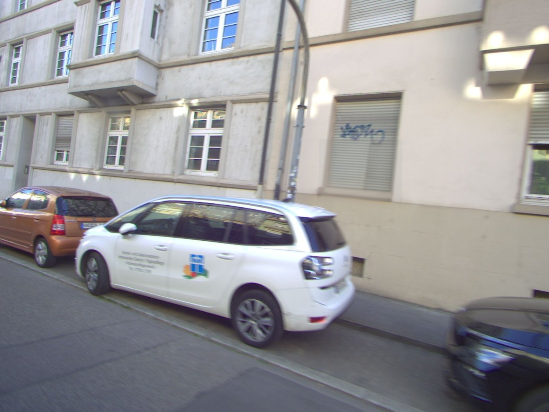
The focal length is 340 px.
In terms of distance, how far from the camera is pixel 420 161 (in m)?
6.59

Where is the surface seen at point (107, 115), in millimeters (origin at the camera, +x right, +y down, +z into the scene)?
(-5783, -3014, 11617)

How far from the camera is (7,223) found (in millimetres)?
6875

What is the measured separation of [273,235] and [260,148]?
4744 mm

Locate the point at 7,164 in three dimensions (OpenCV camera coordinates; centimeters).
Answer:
(-1184, -176, 1463)

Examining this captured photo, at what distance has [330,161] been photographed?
769 centimetres

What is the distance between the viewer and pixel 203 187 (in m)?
9.15

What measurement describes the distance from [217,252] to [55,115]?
12449mm

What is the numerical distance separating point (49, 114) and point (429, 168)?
13.8 metres

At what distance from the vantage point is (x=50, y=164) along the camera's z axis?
515 inches

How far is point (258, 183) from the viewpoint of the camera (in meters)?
8.30

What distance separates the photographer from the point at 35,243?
6.40 metres

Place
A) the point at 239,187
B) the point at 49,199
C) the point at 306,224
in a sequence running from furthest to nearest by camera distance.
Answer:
the point at 239,187 > the point at 49,199 > the point at 306,224

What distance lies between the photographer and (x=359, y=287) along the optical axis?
691 centimetres

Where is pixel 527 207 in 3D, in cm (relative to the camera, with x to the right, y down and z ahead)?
(412, 3, 567)

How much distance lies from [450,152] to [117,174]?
9425 millimetres

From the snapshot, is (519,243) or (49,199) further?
(49,199)

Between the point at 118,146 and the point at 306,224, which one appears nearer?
the point at 306,224

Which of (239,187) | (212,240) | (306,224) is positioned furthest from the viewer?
(239,187)

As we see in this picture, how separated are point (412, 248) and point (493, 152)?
2.11m

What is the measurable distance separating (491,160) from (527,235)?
134cm

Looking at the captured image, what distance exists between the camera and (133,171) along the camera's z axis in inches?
418
